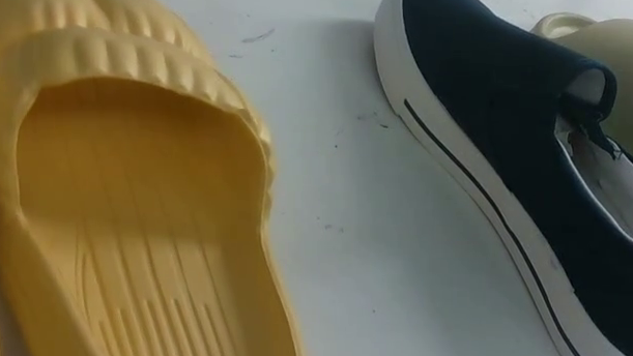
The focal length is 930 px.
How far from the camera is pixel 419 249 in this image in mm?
409

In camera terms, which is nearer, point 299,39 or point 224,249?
point 224,249

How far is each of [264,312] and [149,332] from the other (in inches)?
1.59

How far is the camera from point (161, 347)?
1.001 feet

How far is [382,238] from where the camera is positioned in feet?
1.334

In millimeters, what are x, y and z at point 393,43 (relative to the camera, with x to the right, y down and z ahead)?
(39, -69, 478)

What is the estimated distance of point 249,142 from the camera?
348 mm

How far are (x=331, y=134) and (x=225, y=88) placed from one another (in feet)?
0.369

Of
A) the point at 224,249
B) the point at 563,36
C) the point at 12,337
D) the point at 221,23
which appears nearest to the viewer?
the point at 12,337

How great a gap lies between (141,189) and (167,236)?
0.081ft

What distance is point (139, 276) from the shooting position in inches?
12.80

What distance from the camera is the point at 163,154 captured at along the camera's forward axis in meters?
0.376

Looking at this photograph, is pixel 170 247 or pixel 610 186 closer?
pixel 170 247

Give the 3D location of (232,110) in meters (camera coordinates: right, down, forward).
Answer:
(-0.030, -0.024, 0.339)

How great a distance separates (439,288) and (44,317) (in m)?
0.168

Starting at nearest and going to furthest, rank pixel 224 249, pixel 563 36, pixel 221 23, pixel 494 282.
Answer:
pixel 224 249, pixel 494 282, pixel 221 23, pixel 563 36

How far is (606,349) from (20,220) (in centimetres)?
22.8

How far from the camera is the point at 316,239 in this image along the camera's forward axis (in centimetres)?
39.2

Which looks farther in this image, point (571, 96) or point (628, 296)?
point (571, 96)

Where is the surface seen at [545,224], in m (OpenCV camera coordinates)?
(0.099, 0.020, 0.399)

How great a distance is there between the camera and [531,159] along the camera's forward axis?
0.406 metres

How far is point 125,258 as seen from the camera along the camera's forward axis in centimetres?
33.0

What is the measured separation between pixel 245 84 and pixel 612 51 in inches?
8.25
